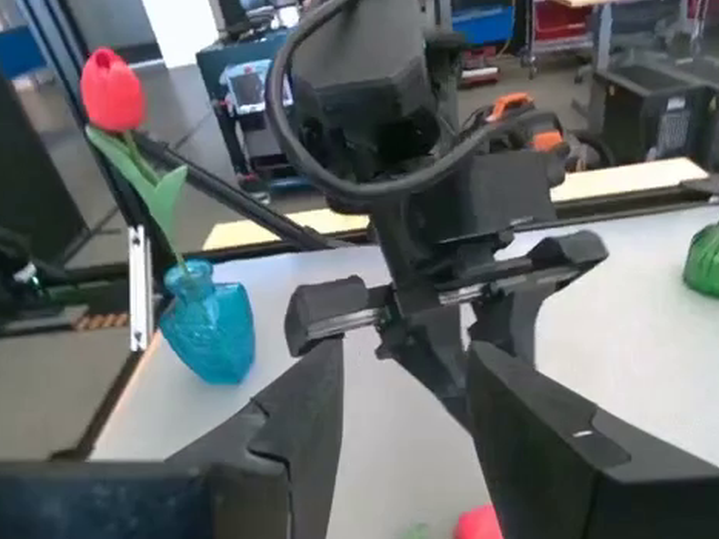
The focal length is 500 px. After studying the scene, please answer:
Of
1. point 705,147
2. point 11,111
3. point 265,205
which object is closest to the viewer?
point 265,205

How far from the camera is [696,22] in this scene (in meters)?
3.32

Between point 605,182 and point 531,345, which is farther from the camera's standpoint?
point 605,182

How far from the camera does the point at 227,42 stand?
2.52 meters

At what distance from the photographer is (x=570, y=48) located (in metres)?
3.54

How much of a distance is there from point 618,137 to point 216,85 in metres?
1.94

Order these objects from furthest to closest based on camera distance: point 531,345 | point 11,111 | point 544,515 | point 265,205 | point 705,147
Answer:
point 11,111, point 705,147, point 265,205, point 531,345, point 544,515

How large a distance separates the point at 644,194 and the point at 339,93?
1.871ft

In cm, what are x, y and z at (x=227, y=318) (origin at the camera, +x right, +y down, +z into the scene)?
(-12.7, 4.7, 47.7)

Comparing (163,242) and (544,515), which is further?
(163,242)

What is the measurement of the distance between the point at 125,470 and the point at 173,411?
1.665 feet

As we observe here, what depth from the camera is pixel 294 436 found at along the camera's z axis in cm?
6.4

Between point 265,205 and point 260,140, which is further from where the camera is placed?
point 260,140

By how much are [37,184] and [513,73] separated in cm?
324.9

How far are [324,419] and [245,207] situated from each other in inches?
22.16

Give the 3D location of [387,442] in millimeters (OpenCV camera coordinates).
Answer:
(23, 145, 416)

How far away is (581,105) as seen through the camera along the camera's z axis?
304.8cm

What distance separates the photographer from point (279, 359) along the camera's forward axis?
1.731 ft

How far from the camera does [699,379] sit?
0.41 meters

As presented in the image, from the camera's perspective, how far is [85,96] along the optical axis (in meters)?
0.29

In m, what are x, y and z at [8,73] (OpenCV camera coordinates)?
(-1.904, -1.064, 2.692)

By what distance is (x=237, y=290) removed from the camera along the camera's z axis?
0.50 meters

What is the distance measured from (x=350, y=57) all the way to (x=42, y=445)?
1.91 meters
